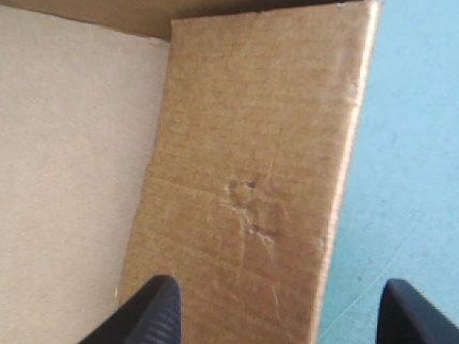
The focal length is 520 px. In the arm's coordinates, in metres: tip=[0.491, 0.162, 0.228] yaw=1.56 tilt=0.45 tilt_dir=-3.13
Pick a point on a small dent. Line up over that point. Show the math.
Small dent: at (253, 208)
Going straight down, the gripper lands at: (277, 290)
Gap right in the picture ≈ -0.009 m
Gap up in the picture ≈ 0.026 m
Picture right, in the arm's axes = (cos(yaw), sin(yaw)) = (cos(1.56), sin(1.56)) = (0.011, 1.000)
Picture up, in the arm's axes = (-sin(yaw), cos(yaw)) = (-1.000, 0.011)
Move = gap right × picture right + gap up × picture up = -0.009 × (0.011, 1.000) + 0.026 × (-1.000, 0.011) = (-0.026, -0.009) m
Goal = tip + move = (0.491, 0.162) + (-0.026, -0.009) = (0.465, 0.153) m
Distance to move = √((-0.026)² + (-0.009)²) = 0.028 m
Lined up already (within 0.02 m)? 0.028 ≥ 0.02, so no
